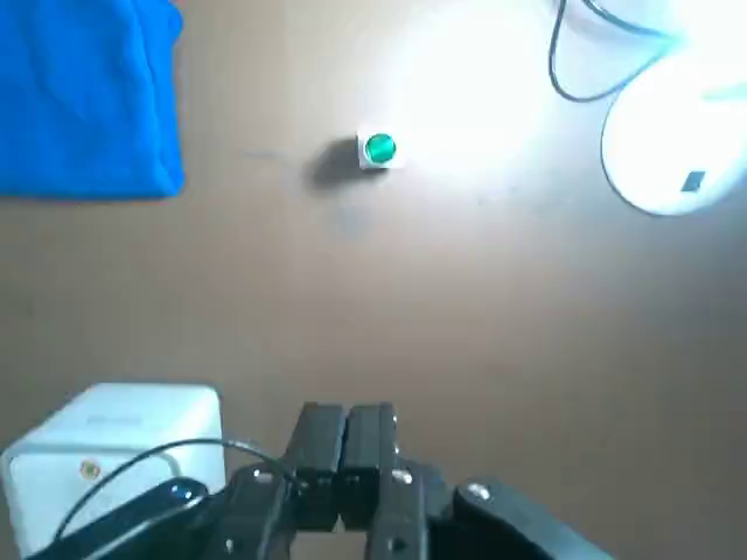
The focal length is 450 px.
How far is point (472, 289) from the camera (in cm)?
45.0
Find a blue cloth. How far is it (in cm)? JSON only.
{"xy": [86, 78], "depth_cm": 36.7}
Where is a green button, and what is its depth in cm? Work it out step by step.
Position in the image: (379, 146)
Edge pixels: (369, 159), (391, 138)
Size in the image = sqrt((391 - 369)^2 + (159 - 138)^2) = 30 px
Real size ≈ 2.2 cm
Distance from the camera = focal length * real size / size in the image = 450 * 2.2 / 30 = 33.0 cm
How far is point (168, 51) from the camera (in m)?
0.376
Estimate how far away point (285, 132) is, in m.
0.407
